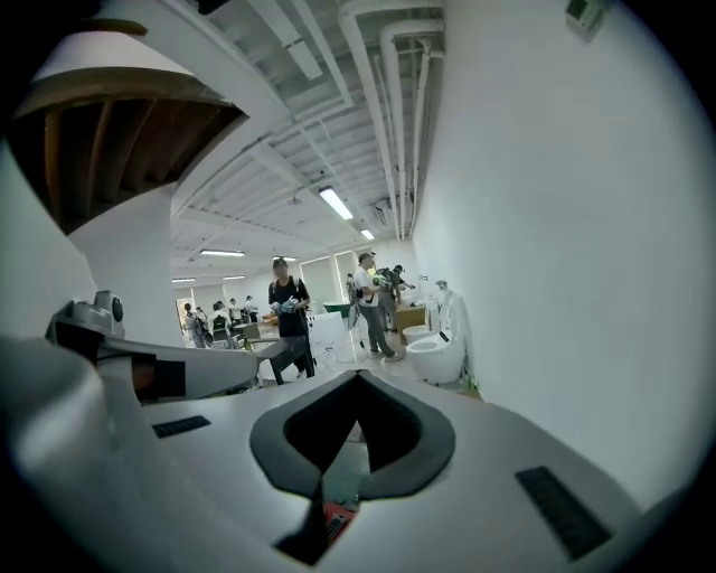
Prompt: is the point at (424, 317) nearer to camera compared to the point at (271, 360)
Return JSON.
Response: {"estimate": false}

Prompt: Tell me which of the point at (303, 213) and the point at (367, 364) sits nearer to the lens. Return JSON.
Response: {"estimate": "point at (367, 364)"}

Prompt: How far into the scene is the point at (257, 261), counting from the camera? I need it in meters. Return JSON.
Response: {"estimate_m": 3.9}

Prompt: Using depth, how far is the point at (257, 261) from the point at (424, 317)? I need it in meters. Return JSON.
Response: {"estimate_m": 4.0}

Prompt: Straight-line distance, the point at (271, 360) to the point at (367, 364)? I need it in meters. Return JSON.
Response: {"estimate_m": 1.7}

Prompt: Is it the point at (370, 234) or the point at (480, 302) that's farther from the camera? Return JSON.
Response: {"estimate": "point at (370, 234)"}

